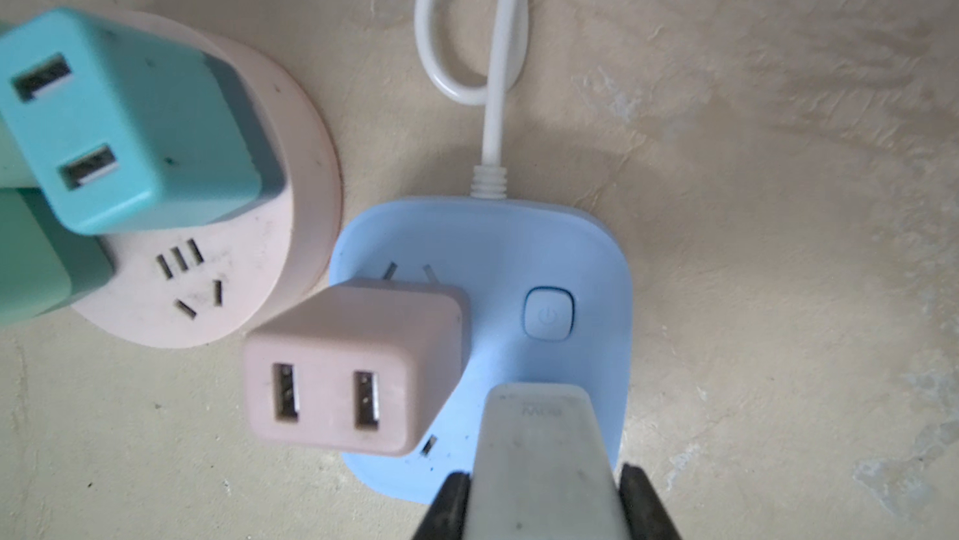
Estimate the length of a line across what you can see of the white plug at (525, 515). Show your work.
Actual size ≈ 2.7 cm
Endpoints: (465, 515), (624, 515)
Apparent size = 624 − 465 = 159 px
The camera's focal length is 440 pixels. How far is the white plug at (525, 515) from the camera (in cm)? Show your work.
Distance from the camera = focal length × actual size / apparent size = 440 × 2.7 / 159 = 7.5 cm
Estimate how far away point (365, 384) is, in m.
0.095
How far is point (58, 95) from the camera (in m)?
0.089
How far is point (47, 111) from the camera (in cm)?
8.9
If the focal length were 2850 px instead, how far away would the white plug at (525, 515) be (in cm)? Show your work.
Distance from the camera = focal length × actual size / apparent size = 2850 × 2.7 / 159 = 48.4 cm
